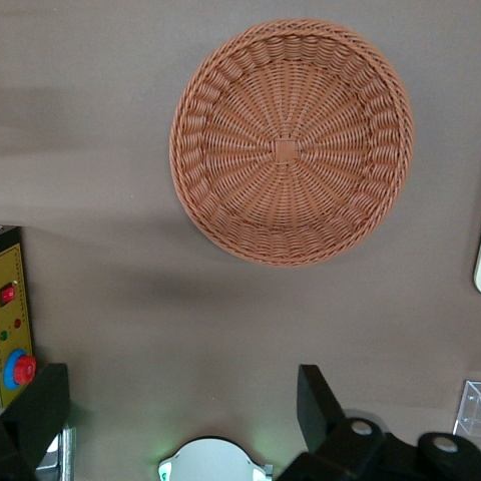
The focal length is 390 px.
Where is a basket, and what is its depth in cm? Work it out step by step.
Location: (291, 137)
Edge pixels: (291, 20), (291, 266)
Size in the image = 266 - 20 = 246 px
True size: about 29.2 cm
Distance = focal length * true size / size in the image = 390 * 29.2 / 246 = 46.3 cm
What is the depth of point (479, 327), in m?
0.585
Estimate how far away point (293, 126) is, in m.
0.506
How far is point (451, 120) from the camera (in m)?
0.505
